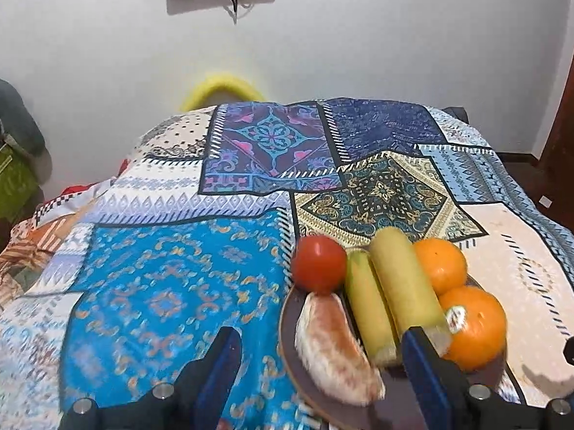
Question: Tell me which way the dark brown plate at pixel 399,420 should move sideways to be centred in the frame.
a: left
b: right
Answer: a

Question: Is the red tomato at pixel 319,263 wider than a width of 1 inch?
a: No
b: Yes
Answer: b

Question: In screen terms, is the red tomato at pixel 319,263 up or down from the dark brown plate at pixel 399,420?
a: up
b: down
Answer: a

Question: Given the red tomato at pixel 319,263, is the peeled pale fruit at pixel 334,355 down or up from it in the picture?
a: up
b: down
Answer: b

